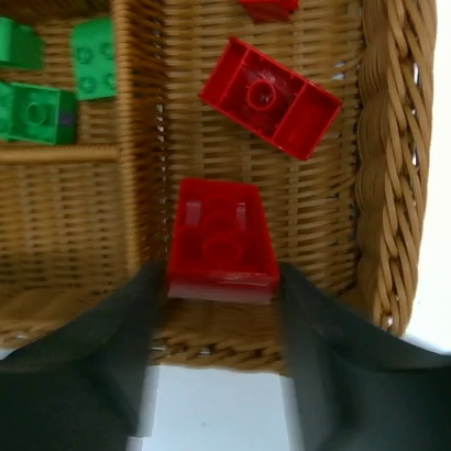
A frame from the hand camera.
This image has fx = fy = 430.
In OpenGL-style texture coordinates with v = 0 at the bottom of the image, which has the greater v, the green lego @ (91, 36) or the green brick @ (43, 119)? the green lego
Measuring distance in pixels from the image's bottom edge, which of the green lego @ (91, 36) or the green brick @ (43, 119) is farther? the green lego
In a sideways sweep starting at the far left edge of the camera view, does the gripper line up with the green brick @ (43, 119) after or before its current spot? before
